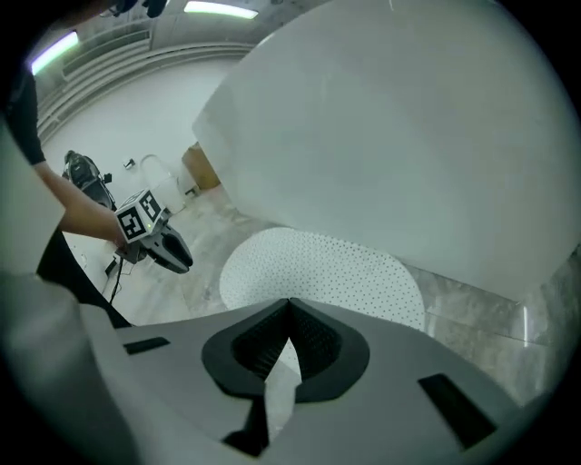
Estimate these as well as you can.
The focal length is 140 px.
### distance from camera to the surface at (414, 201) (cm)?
20.6cm

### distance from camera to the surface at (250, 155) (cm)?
42.0cm

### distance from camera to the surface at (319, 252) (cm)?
44.3cm

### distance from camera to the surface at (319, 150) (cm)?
27.0cm

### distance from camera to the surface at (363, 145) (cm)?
20.7cm

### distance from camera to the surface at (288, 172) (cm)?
37.2cm

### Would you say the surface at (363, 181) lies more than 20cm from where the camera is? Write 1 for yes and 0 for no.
1

